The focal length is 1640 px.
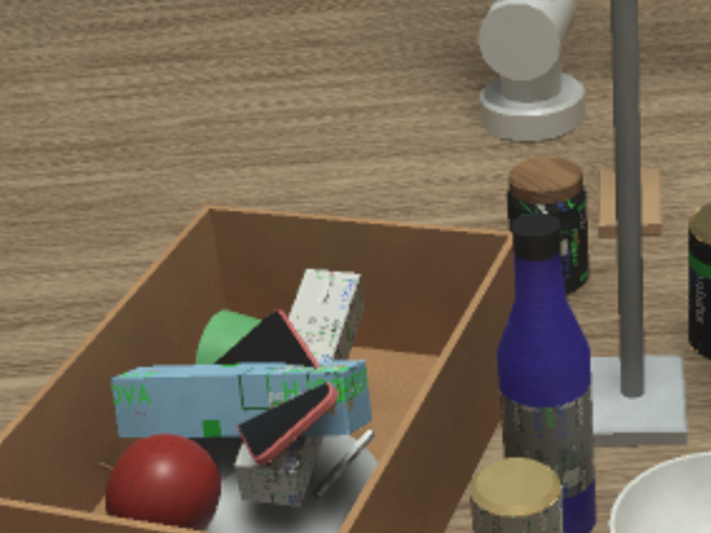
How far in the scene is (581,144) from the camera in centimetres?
160.1

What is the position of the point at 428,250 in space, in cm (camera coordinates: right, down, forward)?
(5.6, -1.2, 125.2)

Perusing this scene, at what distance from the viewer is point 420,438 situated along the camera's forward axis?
105.0 centimetres

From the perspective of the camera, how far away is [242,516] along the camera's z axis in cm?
110.9

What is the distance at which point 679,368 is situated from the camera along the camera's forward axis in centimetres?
122.9

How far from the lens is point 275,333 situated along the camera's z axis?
114.9 cm

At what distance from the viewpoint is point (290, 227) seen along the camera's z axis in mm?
1288

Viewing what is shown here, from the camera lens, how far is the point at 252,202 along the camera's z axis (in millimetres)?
1571

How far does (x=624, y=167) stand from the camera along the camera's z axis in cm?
110.8

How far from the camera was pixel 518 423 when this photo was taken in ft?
3.442

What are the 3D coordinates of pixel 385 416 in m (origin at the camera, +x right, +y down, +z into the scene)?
(0.023, 0.113, 1.238)

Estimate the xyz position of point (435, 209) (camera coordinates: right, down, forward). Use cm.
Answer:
(7.5, -5.2, 151.8)
